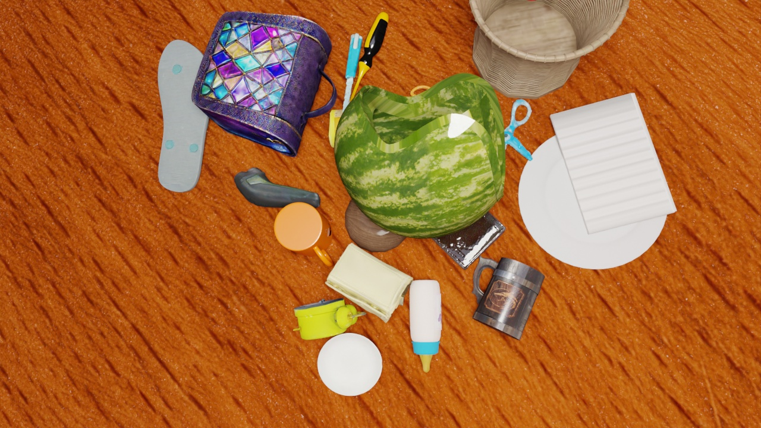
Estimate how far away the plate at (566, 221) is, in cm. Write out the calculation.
Edges: (524, 167), (643, 253)
Physical size across the view ≈ 24.5 cm
Apparent size = √((643 - 524)² + (253 - 167)²) = 147 px
Focal length ≈ 550 px
Depth = focal length · physical size / apparent size = 550 · 24.5 / 147 = 91.7 cm
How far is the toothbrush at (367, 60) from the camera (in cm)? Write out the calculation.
Edges: (387, 14), (350, 97)
Physical size across the view ≈ 16.4 cm
Apparent size = √((387 - 350)² + (97 - 14)²) = 91 px
Depth = focal length · physical size / apparent size = 550 · 16.4 / 91 = 99.1 cm
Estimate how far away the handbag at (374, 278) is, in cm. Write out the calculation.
Edges: (335, 263), (403, 304)
Physical size across the view ≈ 12.5 cm
Apparent size = √((403 - 335)² + (304 - 263)²) = 79 px
Depth = focal length · physical size / apparent size = 550 · 12.5 / 79 = 87.0 cm
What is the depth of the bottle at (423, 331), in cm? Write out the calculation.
Edges: (424, 279), (427, 372)
Physical size across the view ≈ 15.0 cm
Apparent size = √((427 - 424)² + (372 - 279)²) = 93 px
Depth = focal length · physical size / apparent size = 550 · 15.0 / 93 = 88.7 cm
